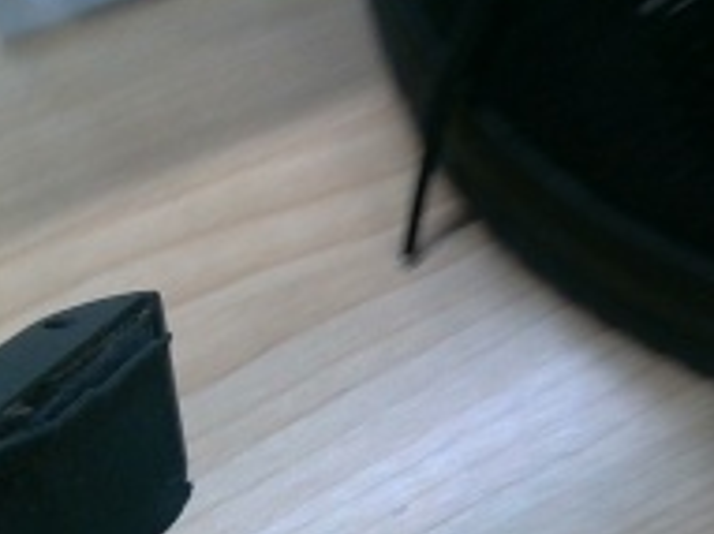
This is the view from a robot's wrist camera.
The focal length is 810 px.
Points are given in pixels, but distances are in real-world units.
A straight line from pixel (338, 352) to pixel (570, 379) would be 4.4 cm long.
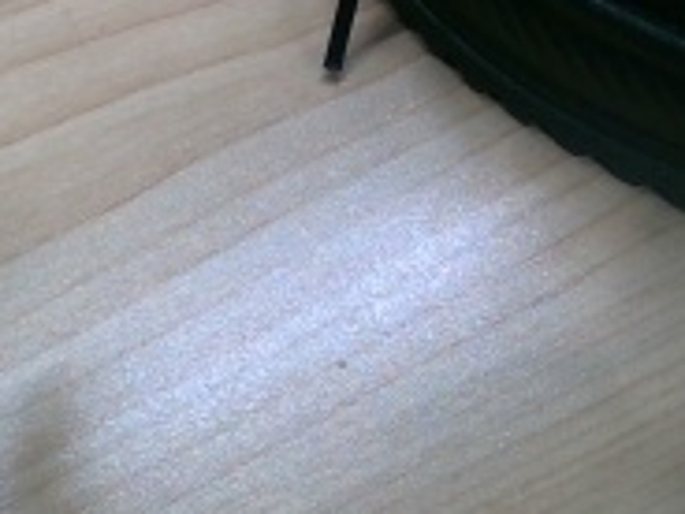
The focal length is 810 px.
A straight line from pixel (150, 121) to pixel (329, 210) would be 3.3 cm long.
